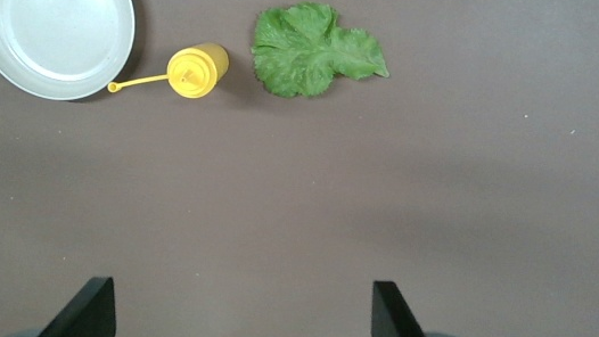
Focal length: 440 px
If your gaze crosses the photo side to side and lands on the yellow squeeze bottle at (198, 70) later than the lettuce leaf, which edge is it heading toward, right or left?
left
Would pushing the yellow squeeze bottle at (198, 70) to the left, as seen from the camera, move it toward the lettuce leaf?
no
